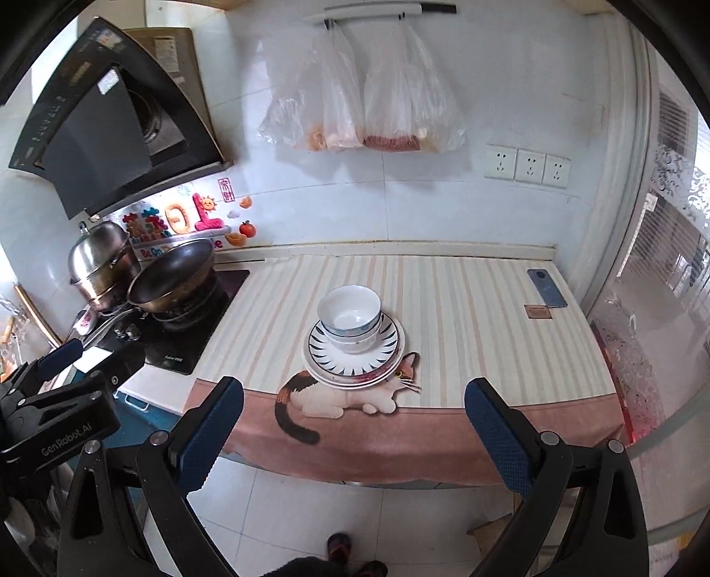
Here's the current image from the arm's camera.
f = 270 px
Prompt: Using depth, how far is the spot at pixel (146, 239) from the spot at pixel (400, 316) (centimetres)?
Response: 106.2

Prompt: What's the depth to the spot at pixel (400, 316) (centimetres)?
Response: 62.9

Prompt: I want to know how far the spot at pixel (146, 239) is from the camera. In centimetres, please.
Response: 89.0

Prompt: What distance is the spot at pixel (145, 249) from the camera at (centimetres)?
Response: 93.3

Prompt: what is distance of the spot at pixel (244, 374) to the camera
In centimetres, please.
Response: 55.2

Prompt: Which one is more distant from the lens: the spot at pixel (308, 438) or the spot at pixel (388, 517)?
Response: spot at pixel (388, 517)

